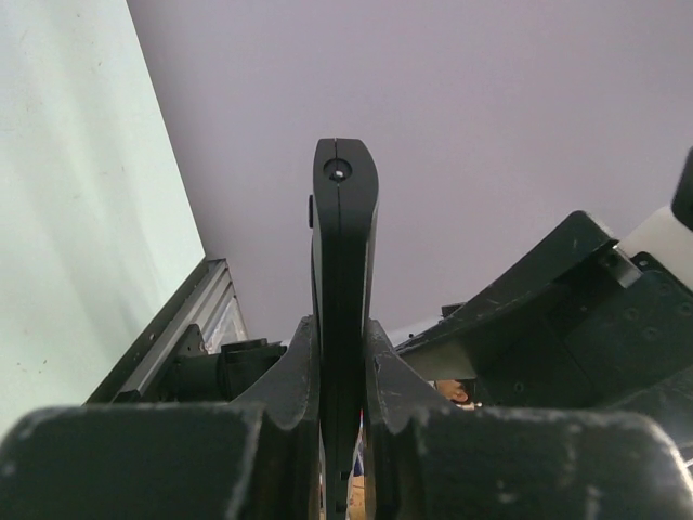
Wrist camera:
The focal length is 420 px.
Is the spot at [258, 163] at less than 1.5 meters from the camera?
yes
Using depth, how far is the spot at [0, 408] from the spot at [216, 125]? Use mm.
That's roughly 522 millimeters.
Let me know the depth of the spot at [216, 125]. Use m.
Depth: 0.695 meters.
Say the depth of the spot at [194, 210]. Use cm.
Somewhere near 75.1 centimeters.
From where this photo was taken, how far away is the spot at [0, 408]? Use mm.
Depth: 291 millimeters.
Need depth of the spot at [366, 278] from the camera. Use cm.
Its depth is about 8.9 centimeters.
